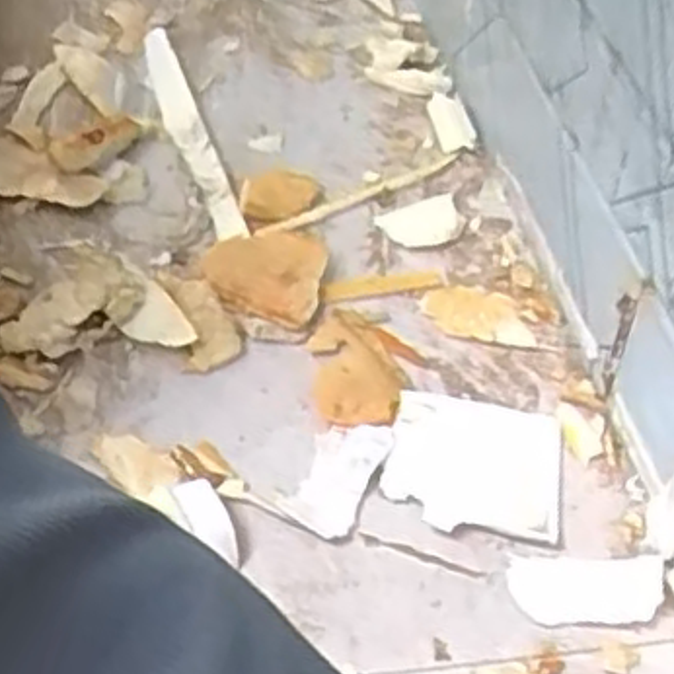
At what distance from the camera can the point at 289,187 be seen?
2.746 feet

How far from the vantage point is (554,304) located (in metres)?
0.75

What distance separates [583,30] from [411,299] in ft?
0.64

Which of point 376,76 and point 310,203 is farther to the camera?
point 376,76

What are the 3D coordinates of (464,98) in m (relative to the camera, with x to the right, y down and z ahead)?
(0.102, -0.193, 0.942)

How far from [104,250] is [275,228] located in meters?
0.12

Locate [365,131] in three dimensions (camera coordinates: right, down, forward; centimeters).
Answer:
(2.1, -16.2, 90.9)

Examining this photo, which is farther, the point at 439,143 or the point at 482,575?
the point at 439,143

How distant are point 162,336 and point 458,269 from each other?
0.21m

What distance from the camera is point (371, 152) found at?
0.89 m

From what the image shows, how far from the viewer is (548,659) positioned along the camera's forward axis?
56.9 cm

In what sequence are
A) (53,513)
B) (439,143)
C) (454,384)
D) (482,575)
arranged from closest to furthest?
(53,513)
(482,575)
(454,384)
(439,143)

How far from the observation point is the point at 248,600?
0.24m

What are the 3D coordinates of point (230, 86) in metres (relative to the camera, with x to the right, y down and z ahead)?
(-0.090, -0.209, 0.950)

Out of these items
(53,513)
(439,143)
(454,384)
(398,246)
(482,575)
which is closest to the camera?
(53,513)

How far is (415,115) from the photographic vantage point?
0.93 meters

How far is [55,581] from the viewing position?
0.675ft

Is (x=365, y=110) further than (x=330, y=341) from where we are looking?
Yes

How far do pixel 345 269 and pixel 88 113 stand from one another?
0.27 m

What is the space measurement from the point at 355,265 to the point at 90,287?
183mm

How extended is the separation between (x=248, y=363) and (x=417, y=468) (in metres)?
0.13

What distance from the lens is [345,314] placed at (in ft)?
2.42

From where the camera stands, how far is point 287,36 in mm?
1017
